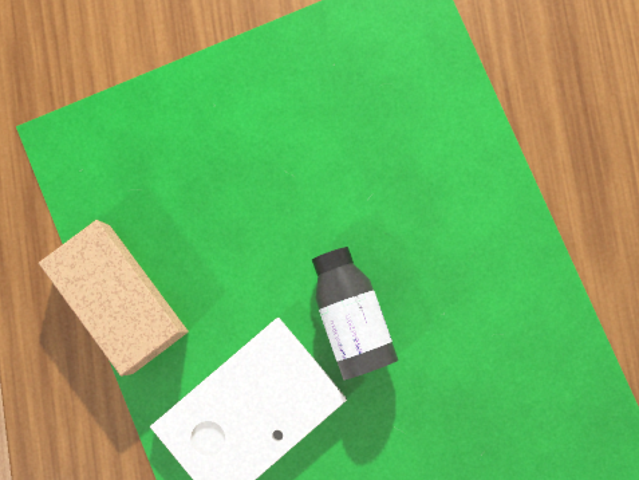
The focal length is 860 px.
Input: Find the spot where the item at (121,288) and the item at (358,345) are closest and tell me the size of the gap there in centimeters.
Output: 10.3
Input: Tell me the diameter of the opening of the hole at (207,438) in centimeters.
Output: 2.7
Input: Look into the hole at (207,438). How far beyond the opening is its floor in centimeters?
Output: 0.4
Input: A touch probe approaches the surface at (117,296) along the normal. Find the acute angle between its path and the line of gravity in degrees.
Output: 0
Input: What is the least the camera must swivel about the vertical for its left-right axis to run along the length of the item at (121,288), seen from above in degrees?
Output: 53
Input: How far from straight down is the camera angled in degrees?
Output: 6
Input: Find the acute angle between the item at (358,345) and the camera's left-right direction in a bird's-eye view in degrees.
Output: 71
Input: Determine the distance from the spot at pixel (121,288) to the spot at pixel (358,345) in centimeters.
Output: 18.2
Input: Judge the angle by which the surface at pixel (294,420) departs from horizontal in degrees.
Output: 0
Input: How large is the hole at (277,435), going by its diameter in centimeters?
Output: 0.9
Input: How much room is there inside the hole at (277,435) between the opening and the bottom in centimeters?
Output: 1.2
